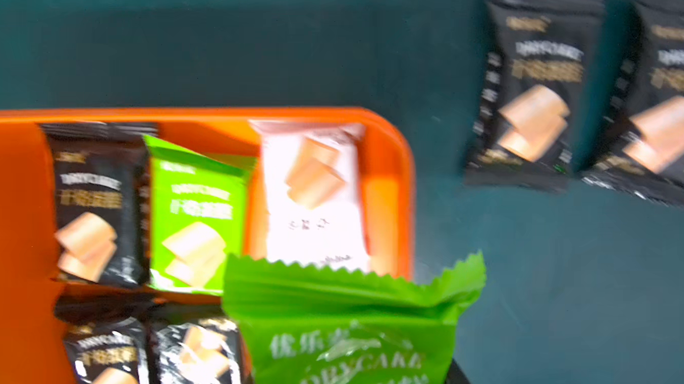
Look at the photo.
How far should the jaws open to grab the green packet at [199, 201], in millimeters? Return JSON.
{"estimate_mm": 47}

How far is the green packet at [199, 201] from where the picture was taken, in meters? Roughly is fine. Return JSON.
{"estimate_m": 0.17}

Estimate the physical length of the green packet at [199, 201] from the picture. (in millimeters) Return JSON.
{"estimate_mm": 69}

